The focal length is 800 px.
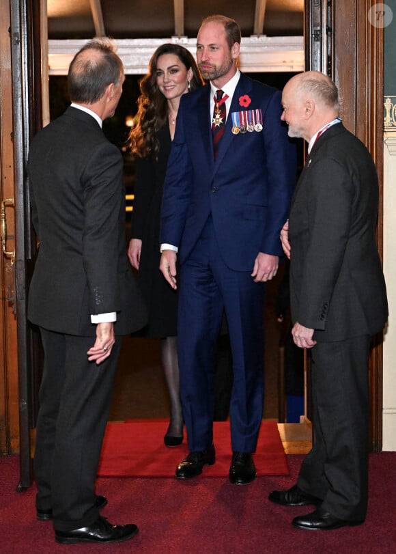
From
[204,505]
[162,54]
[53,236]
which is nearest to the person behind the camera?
[53,236]

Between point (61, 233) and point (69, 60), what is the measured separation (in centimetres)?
290

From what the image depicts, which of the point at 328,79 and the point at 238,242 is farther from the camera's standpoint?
the point at 238,242

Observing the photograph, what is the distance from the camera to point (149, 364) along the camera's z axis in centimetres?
741

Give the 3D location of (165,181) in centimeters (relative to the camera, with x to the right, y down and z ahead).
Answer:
(-14, -42, 354)

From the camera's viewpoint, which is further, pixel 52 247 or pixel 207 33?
pixel 207 33

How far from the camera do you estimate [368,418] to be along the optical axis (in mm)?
2850

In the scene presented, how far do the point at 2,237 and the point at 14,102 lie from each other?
2.25 ft

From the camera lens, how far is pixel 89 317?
2654 mm

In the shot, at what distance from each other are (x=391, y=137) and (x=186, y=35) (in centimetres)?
209

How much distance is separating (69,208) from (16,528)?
1229 millimetres

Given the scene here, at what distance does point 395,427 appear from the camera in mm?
3836

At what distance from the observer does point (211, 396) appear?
11.7 feet

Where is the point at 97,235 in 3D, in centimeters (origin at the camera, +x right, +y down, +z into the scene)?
(-32, -13, 256)

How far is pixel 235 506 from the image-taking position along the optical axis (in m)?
3.14

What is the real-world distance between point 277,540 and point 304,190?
1234 millimetres

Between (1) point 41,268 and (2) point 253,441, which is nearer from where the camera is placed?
(1) point 41,268

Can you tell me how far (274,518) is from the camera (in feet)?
9.90

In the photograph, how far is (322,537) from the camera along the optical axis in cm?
283

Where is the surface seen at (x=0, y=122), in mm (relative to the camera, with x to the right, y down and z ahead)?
(-922, -720, 3750)

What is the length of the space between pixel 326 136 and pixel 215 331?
3.60 feet

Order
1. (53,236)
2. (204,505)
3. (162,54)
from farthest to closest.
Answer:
(162,54) > (204,505) > (53,236)

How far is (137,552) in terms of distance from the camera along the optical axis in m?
2.75
